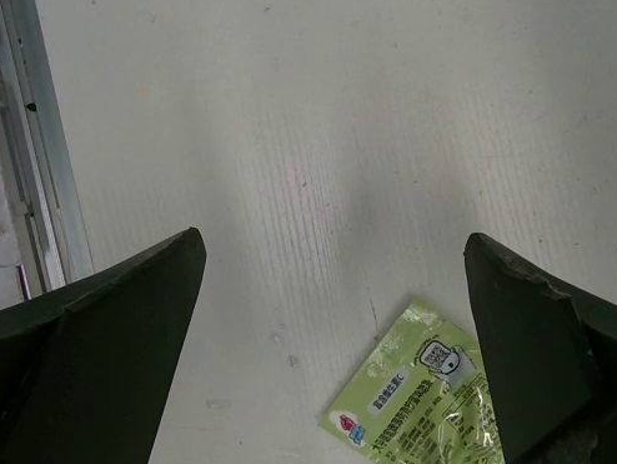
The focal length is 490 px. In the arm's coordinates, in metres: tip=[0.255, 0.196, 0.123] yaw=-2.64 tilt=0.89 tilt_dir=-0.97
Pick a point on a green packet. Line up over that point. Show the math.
Green packet: pixel (412, 410)
Spot straight below the gripper: (366, 220)
Offset right in the image ≈ 0.025 m
Offset up in the image ≈ -0.099 m
Image right, in the arm's axes = (cos(yaw), sin(yaw)) = (cos(-2.64), sin(-2.64)) = (-0.877, -0.481)
Image up, in the arm's axes = (-sin(yaw), cos(yaw)) = (0.481, -0.877)
Move = offset right · image right + offset up · image up = 0.025 · (-0.877, -0.481) + (-0.099) · (0.481, -0.877) = (-0.070, 0.075) m
Goal = tip + move = (0.255, 0.196) + (-0.070, 0.075) = (0.185, 0.271) m
Length of the move = √((-0.070)² + 0.075²) = 0.103 m
Lined up before moving (within 0.02 m)? 0.103 ≥ 0.02, so no
